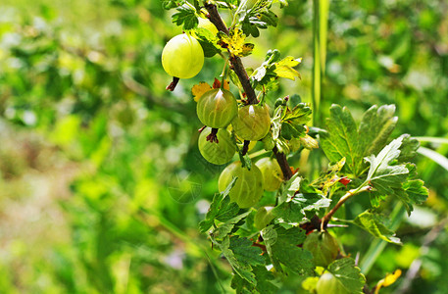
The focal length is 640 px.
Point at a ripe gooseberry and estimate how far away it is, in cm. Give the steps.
Pixel: (242, 184)
Edges: (224, 169), (259, 200)
Size in the image = √((259 − 224)² + (200 − 169)²) = 47 px
True size ≈ 2.0 cm
Distance = focal length × true size / size in the image = 640 × 2.0 / 47 = 27.2 cm
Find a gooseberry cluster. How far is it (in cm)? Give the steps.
Pixel: (226, 125)
Edges: (179, 35), (270, 220)
Size in the image = √((270 − 179)² + (220 − 35)²) = 206 px
True size ≈ 8.2 cm
Distance = focal length × true size / size in the image = 640 × 8.2 / 206 = 25.5 cm
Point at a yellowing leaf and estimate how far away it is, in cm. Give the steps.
Pixel: (236, 43)
Edges: (221, 32), (251, 52)
Size in the image = √((251 − 221)² + (52 − 32)²) = 36 px
True size ≈ 1.4 cm
Distance = focal length × true size / size in the image = 640 × 1.4 / 36 = 24.9 cm
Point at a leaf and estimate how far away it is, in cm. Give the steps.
Pixel: (357, 136)
Edges: (323, 151), (395, 117)
Size in the image = √((395 − 323)² + (151 − 117)²) = 80 px
True size ≈ 3.6 cm
Distance = focal length × true size / size in the image = 640 × 3.6 / 80 = 28.8 cm
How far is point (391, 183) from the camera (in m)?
0.258
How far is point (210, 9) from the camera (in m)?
0.252
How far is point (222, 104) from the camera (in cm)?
24.8
